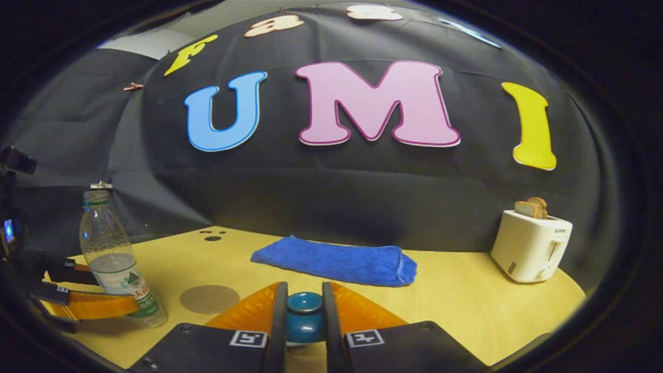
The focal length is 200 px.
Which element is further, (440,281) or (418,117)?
(418,117)

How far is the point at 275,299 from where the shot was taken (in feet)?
0.32

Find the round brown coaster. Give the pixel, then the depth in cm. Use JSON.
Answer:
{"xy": [208, 299], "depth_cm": 22.0}

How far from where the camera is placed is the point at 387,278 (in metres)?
0.32

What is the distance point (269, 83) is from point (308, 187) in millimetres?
348

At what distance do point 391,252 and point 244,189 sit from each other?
0.44 metres

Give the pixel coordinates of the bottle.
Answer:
[117,262]

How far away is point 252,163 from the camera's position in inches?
20.47

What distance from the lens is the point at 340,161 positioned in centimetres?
46.2

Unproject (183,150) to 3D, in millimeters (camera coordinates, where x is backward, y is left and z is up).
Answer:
(-565, 522, 181)

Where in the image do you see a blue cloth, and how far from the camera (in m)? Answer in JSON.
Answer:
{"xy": [336, 262], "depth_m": 0.394}

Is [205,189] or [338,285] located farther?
[205,189]

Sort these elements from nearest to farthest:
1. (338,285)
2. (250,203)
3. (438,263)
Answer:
(338,285) < (438,263) < (250,203)

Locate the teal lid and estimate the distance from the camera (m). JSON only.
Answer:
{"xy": [304, 314], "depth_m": 0.097}

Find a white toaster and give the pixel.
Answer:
[531, 246]

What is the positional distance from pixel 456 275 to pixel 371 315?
36.5 cm

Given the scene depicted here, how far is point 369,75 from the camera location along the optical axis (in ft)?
1.29

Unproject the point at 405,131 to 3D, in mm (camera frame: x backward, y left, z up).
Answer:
(-408, -168, 145)

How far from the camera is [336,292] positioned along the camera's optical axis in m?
0.12

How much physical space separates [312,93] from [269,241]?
0.46 meters

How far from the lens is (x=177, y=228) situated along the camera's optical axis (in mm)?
594

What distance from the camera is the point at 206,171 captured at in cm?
57.0
